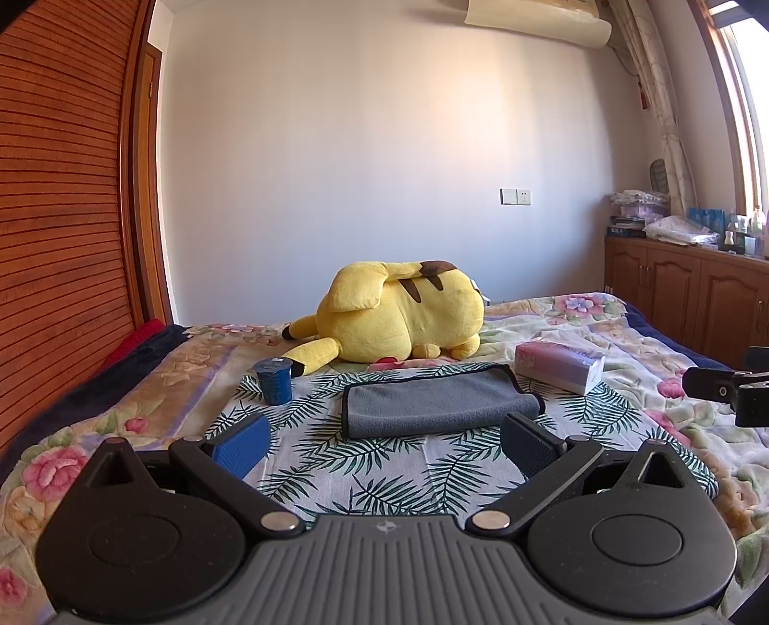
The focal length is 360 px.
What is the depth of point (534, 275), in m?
1.840
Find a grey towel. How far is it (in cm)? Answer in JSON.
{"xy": [385, 411], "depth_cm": 53.7}
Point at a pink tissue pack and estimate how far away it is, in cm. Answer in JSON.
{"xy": [559, 365], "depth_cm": 57.2}
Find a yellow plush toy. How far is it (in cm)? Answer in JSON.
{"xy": [378, 311], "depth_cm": 77.4}
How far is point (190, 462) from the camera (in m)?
0.078
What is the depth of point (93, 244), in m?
0.617
